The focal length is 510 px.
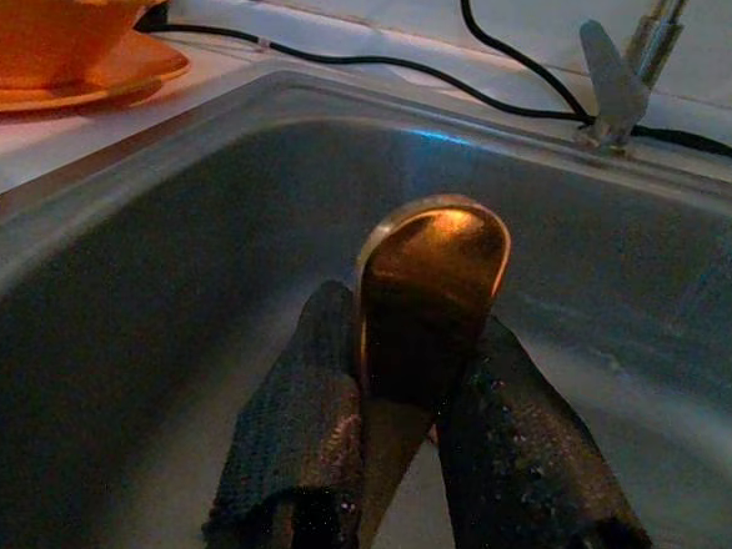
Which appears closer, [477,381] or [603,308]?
[477,381]

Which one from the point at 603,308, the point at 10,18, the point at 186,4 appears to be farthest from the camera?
the point at 186,4

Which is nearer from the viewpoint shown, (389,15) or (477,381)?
(477,381)

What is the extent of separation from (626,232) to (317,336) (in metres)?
0.340

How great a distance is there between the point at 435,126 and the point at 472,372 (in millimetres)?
313

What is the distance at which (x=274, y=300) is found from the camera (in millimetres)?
384

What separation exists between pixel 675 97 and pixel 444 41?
0.614 ft

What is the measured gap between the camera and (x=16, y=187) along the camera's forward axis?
0.205m

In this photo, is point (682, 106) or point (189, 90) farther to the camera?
point (682, 106)

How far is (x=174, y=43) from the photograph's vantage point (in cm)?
41.7

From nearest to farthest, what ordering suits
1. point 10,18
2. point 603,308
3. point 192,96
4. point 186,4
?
1. point 10,18
2. point 192,96
3. point 603,308
4. point 186,4

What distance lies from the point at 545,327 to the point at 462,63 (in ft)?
0.742

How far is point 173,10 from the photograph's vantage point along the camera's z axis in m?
0.452

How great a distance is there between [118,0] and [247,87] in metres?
0.113

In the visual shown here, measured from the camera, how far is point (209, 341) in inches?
12.64

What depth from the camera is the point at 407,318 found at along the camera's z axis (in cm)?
7.5

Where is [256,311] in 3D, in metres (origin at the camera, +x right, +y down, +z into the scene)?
(-0.081, 0.027, 0.371)

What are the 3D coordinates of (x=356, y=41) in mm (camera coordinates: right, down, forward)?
(-9, -200, 429)

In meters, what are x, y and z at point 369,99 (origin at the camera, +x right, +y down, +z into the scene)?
(0.002, -0.133, 0.379)

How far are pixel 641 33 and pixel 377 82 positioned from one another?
190 mm

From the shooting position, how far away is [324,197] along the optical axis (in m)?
0.367

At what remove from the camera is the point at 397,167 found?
1.216ft

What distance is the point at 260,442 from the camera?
61 mm
